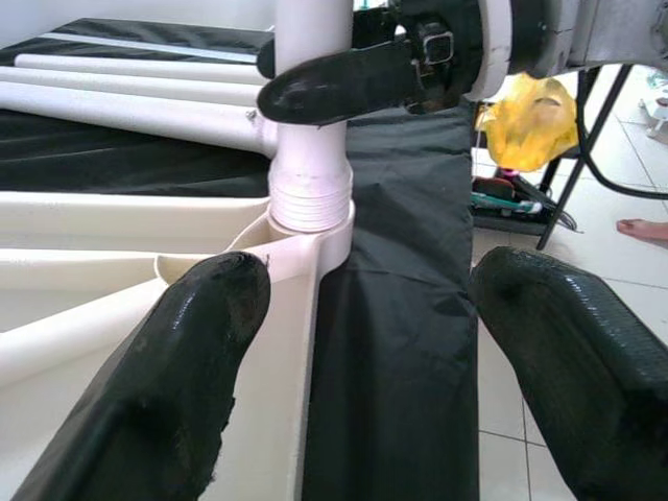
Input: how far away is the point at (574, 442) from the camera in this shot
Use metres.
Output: 0.067 m
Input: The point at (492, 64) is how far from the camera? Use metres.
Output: 0.174 m
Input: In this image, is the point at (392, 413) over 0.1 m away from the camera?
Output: Yes
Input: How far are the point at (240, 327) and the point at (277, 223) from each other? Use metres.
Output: 0.181 m
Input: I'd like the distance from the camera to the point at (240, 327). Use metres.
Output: 0.084 m
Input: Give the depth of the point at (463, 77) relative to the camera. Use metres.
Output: 0.181 m
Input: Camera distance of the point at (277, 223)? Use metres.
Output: 0.260 m
